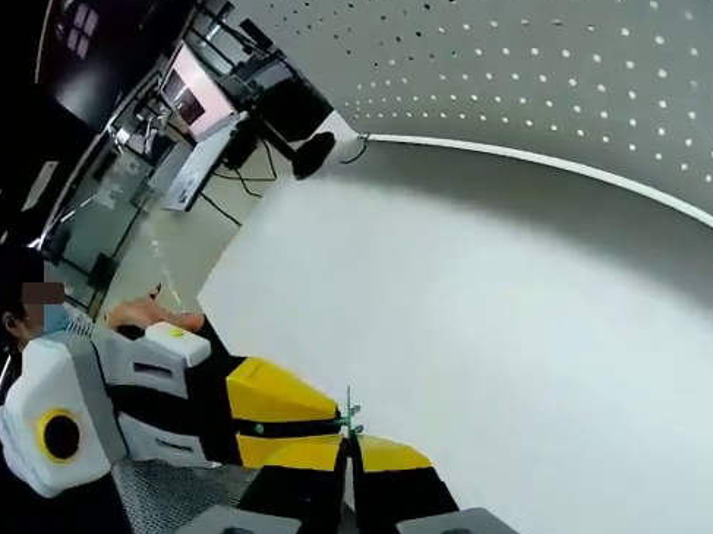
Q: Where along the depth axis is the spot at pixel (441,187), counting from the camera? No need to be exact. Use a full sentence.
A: From the viewpoint of this photo, the spot at pixel (441,187) is 33 cm away.
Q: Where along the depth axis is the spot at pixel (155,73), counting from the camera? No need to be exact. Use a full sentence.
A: From the viewpoint of this photo, the spot at pixel (155,73) is 375 cm away.
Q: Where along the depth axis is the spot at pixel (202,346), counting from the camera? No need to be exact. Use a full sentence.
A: From the viewpoint of this photo, the spot at pixel (202,346) is 12 cm away.
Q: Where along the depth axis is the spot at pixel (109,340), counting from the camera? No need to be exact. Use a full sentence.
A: From the viewpoint of this photo, the spot at pixel (109,340) is 11 cm away.
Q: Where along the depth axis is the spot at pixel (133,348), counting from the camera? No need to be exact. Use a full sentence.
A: From the viewpoint of this photo, the spot at pixel (133,348) is 12 cm away.
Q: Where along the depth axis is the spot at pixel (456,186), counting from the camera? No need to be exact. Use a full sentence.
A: From the viewpoint of this photo, the spot at pixel (456,186) is 32 cm away.
